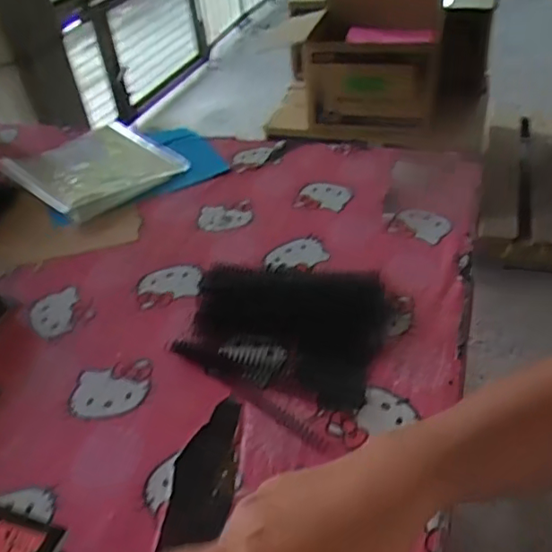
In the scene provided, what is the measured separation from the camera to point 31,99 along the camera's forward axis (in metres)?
2.10

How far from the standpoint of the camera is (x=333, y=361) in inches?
23.49

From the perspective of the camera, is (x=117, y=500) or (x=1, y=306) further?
(x=1, y=306)

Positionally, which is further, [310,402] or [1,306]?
[1,306]

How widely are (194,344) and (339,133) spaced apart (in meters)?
1.57

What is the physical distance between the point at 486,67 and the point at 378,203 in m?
1.99

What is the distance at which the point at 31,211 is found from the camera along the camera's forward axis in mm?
858

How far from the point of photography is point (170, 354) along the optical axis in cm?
61.0

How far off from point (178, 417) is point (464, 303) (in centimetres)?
32.8

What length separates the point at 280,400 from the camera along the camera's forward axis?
556mm

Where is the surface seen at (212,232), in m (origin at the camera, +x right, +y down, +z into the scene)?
(-0.087, -0.060, 0.804)

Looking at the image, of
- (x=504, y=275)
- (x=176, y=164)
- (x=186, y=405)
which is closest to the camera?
(x=186, y=405)

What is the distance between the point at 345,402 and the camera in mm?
550

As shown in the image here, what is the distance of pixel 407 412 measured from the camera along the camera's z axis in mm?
527

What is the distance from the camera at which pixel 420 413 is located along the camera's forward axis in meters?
0.52

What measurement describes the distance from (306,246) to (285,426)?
28.0 centimetres

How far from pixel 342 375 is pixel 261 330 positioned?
0.10 metres

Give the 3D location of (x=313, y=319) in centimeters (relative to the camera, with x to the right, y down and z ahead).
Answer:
(4.1, 4.8, 63.5)

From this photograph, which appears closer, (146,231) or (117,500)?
(117,500)

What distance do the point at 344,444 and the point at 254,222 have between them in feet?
1.26

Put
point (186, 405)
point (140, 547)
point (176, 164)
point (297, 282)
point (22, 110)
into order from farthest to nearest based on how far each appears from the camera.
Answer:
1. point (22, 110)
2. point (176, 164)
3. point (297, 282)
4. point (186, 405)
5. point (140, 547)

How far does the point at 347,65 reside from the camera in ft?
5.99

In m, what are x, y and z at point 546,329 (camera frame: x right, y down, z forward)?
(0.850, 0.168, 1.775)
